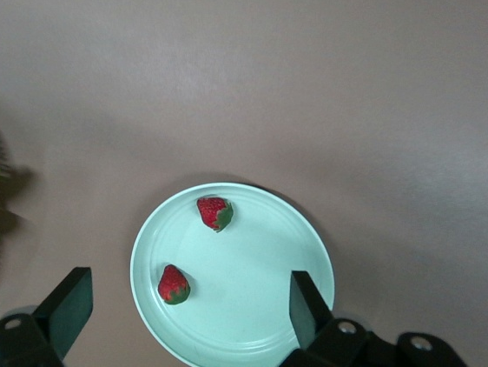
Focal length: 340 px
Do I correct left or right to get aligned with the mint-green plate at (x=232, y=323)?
Right, as far as I can tell.
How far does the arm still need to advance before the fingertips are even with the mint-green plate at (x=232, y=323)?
About 17.5 cm along the axis.
